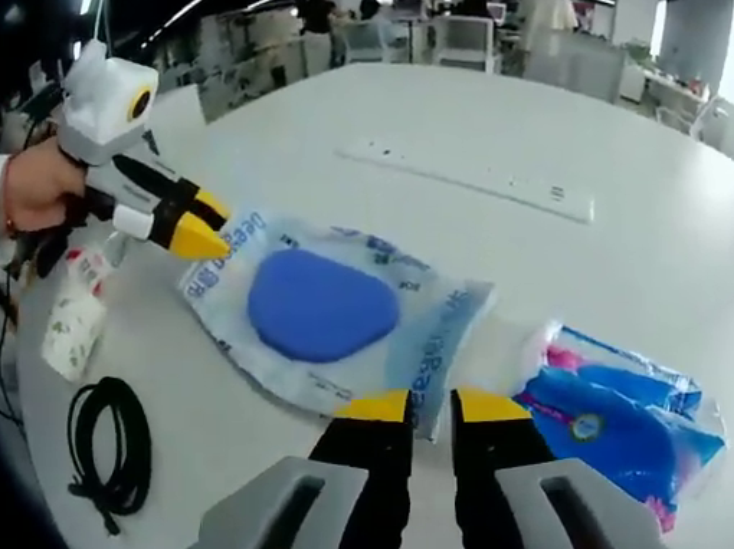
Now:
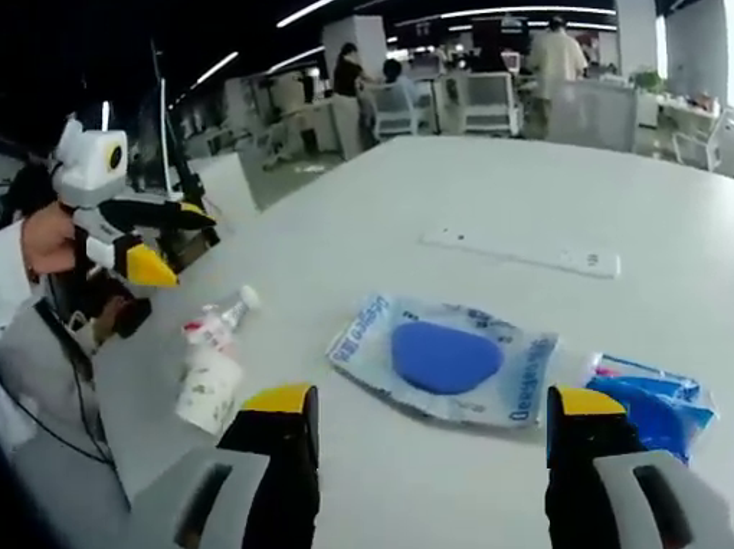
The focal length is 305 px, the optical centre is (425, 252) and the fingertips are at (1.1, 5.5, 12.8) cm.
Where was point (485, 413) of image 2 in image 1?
[353, 403]
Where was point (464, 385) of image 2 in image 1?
[335, 350]
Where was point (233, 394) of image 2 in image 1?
[94, 335]
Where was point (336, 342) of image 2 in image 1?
[193, 271]
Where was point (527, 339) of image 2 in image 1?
[443, 289]
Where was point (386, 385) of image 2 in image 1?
[230, 338]
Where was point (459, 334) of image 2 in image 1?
[346, 271]
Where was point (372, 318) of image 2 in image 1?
[240, 241]
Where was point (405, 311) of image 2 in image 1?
[283, 234]
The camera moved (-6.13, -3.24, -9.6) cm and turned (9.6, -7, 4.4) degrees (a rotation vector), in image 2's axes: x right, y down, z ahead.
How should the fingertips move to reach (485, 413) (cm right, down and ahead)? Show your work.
In image 1: (353, 403)
Lens distortion: too large to triangulate
Estimated depth ≈ 21.8 cm
Right of the camera ≈ 4.8 cm
Down from the camera ≈ 13.0 cm
Offset = (right, down, depth) - fingertips = (4.8, 13.0, 21.8) - (1.1, 5.5, 12.8) = (3.7, 7.5, 9.0) cm
Between the fingers? no
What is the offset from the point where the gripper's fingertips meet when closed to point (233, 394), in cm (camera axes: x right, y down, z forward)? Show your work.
In image 1: (94, 335)
Lens distortion: too large to triangulate
Estimated depth ≈ 24.5 cm
Right of the camera ≈ -20.0 cm
Down from the camera ≈ 14.9 cm
Offset = (right, down, depth) - fingertips = (-20.0, 14.9, 24.5) - (1.1, 5.5, 12.8) = (-21.1, 9.4, 11.7) cm
Between the fingers? no
